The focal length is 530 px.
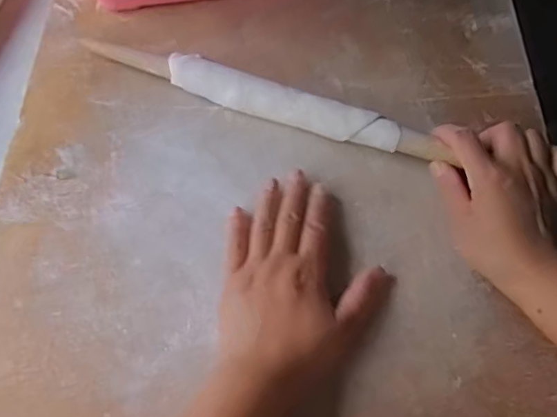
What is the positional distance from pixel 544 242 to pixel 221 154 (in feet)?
0.824

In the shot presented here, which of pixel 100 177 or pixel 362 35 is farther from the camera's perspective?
pixel 362 35

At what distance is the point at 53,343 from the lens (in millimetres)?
375

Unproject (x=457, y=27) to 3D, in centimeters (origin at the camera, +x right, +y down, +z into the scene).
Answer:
(17.2, -17.4, 50.6)

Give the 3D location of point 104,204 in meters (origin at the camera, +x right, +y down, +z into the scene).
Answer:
(-0.140, -0.003, 0.423)

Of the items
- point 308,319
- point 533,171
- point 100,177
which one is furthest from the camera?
point 100,177

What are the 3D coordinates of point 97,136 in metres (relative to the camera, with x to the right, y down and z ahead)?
(-0.156, -0.063, 0.455)

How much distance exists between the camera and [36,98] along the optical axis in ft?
1.540

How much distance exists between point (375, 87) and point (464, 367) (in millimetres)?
251

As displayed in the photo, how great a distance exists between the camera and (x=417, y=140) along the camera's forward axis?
427 mm

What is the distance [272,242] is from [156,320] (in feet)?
0.332

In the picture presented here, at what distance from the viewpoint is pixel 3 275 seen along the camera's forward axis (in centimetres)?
39.4

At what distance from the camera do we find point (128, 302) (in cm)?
38.7

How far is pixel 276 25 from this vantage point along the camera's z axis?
498 mm

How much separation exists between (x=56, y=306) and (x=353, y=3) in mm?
387

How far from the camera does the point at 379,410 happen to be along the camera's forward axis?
35.2 cm

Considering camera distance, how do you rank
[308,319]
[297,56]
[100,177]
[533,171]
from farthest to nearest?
[297,56] > [100,177] > [533,171] > [308,319]

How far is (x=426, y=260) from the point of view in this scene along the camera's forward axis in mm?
400

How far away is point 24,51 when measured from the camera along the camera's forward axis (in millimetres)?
511

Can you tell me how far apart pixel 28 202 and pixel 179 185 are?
122 millimetres

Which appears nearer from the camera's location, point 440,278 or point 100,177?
point 440,278

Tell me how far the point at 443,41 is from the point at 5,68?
1.369 ft

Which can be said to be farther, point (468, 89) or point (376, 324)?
point (468, 89)
